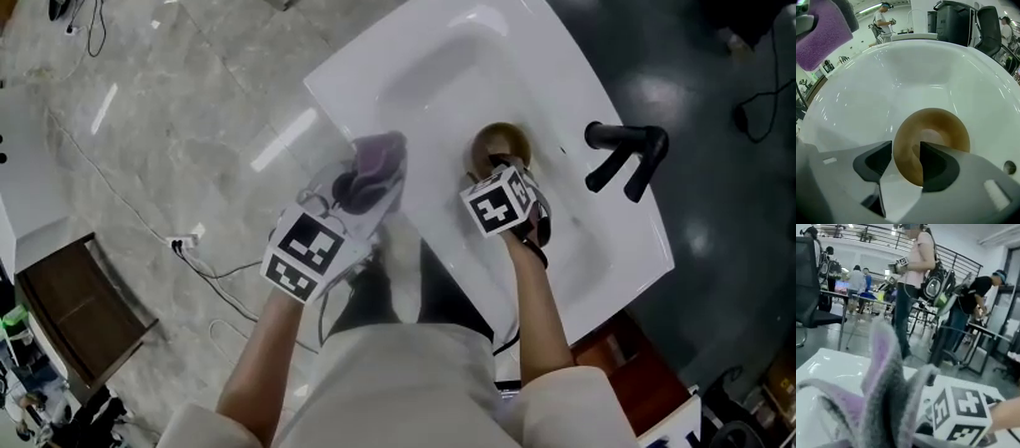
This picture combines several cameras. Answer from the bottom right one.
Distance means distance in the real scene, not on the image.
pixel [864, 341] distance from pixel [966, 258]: 591 cm
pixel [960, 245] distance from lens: 570 cm
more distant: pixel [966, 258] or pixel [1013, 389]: Pixel [966, 258]
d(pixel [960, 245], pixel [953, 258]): 69 cm
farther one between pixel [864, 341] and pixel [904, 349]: Pixel [864, 341]
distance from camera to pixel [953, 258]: 586 cm
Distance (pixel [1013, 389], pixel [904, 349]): 249 cm
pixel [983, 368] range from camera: 234 cm
